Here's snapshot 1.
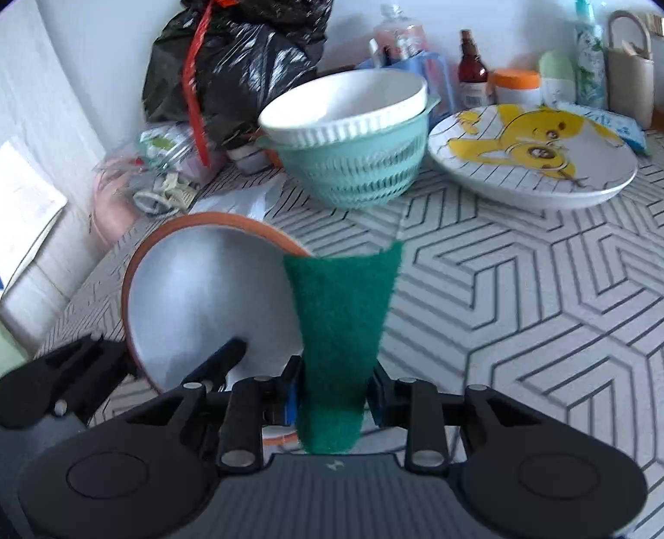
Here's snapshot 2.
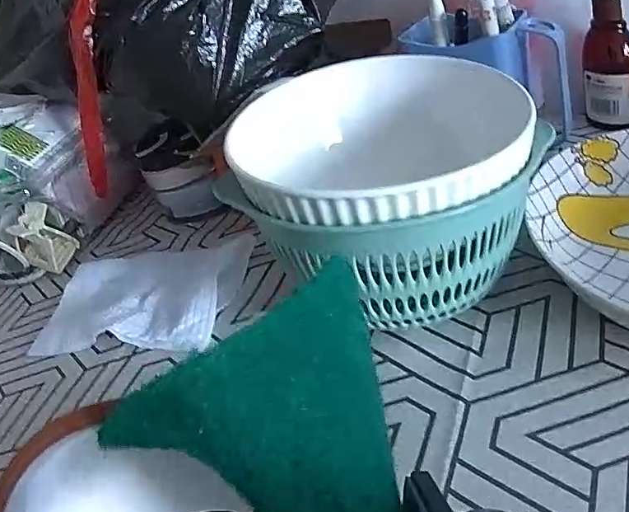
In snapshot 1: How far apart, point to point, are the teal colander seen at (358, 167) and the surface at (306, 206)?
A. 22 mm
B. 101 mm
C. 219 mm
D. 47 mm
B. 101 mm

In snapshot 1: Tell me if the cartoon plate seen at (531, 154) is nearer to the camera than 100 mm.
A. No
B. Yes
A. No

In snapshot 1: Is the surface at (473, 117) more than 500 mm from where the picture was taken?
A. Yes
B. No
B. No

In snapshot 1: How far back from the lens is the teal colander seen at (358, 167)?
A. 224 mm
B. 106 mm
A. 224 mm

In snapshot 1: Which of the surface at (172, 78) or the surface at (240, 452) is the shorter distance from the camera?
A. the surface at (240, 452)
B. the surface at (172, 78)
A. the surface at (240, 452)

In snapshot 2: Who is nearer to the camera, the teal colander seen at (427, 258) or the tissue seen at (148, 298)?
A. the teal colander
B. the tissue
A. the teal colander

